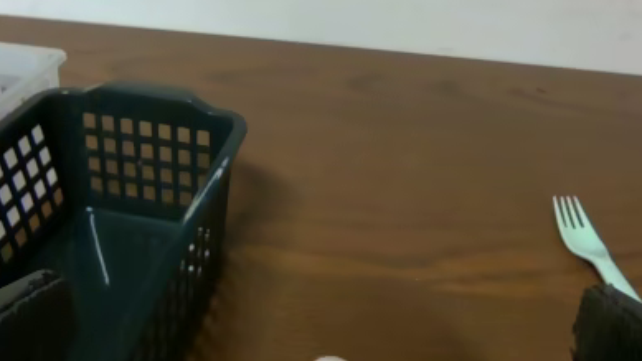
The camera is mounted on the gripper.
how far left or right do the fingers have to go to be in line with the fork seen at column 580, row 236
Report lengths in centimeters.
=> 17.7 cm right
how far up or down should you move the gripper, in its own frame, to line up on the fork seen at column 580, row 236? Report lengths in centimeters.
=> 15.1 cm down
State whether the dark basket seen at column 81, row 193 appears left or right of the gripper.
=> left
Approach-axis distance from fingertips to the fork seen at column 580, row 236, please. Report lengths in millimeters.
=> 231 mm
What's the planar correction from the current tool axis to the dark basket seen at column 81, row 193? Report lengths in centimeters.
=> 15.7 cm left / 11.5 cm down
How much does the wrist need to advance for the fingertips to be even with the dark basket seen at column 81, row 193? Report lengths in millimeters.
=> 226 mm
